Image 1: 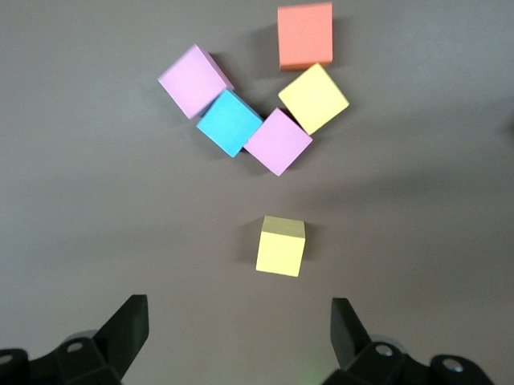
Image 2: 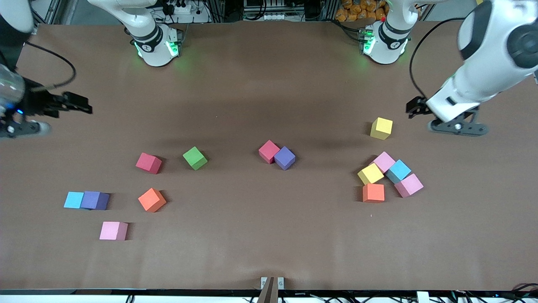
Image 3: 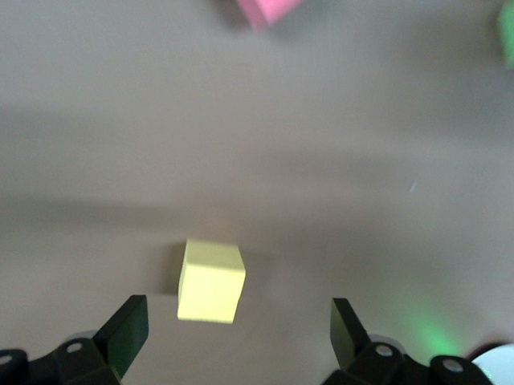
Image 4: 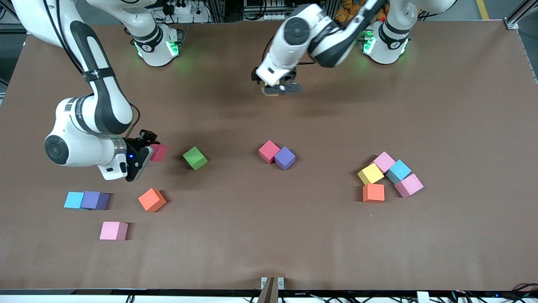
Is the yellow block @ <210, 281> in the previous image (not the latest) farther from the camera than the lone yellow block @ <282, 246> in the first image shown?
no
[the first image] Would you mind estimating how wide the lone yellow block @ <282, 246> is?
roughly 0.062 m
